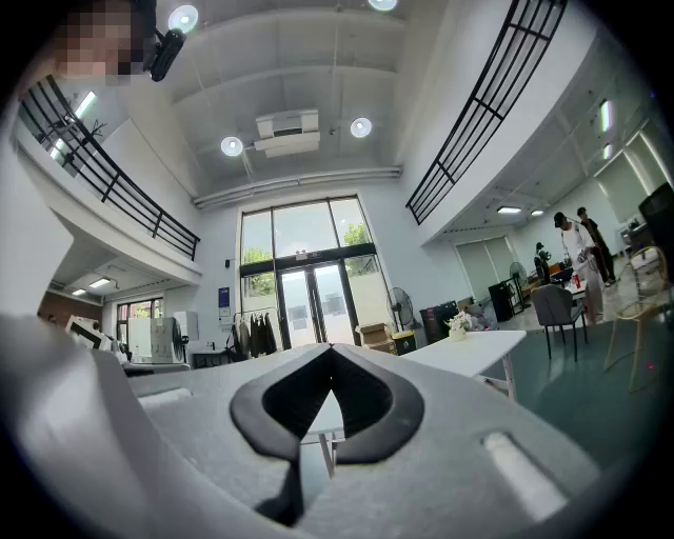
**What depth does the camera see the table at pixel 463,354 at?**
60 centimeters

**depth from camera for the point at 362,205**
413 centimeters

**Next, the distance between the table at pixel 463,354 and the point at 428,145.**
413 centimeters

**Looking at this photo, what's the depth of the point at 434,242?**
380 centimeters

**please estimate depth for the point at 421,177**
334 centimeters

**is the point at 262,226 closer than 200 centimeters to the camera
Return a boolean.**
false

